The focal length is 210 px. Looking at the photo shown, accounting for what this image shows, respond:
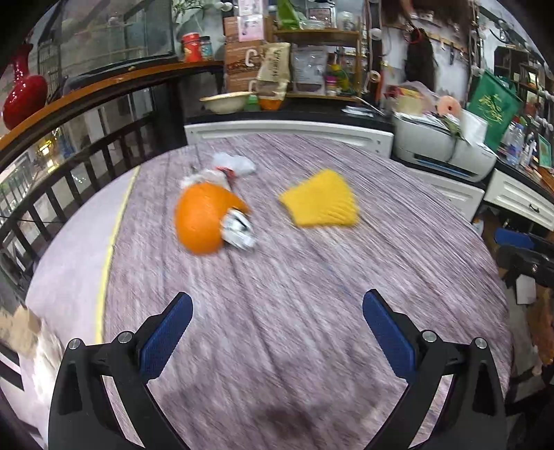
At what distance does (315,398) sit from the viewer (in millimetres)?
114

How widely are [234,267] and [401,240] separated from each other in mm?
193

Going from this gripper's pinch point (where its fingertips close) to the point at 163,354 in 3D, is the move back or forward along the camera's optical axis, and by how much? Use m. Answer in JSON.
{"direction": "back", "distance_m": 0.061}

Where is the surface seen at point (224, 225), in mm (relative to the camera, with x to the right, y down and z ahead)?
(-54, -8, 214)

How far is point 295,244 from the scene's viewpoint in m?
0.23

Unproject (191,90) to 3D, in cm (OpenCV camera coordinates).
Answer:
(-52.8, -87.1, 101.2)

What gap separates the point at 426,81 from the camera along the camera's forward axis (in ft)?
1.91

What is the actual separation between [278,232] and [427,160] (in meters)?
0.63

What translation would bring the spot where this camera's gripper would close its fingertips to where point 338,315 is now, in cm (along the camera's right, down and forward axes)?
(5.1, 3.4, 3.3)

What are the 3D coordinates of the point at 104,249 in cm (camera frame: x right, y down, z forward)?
(-25.3, 2.5, 23.2)

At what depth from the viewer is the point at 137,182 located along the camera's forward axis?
15.01 inches

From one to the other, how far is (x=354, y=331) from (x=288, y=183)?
23.7cm

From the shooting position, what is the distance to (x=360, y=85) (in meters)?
0.65

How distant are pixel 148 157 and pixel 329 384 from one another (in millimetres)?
1551

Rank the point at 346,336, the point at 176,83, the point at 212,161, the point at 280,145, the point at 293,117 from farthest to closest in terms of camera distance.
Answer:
the point at 176,83, the point at 293,117, the point at 280,145, the point at 212,161, the point at 346,336

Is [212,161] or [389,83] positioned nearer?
[212,161]

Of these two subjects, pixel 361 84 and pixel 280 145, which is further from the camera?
pixel 361 84

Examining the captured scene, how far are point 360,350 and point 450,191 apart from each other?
770mm

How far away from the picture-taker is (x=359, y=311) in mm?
164

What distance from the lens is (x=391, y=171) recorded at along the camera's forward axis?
356 millimetres

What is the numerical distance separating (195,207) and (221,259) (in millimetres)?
61

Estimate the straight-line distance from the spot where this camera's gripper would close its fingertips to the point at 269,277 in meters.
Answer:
0.07

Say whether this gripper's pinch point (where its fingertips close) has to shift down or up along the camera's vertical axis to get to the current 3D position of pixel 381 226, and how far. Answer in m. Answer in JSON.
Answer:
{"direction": "up", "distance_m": 0.043}

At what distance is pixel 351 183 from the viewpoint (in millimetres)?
321

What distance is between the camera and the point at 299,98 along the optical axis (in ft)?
2.46

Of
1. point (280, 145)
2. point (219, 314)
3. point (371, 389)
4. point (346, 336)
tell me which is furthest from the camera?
point (280, 145)
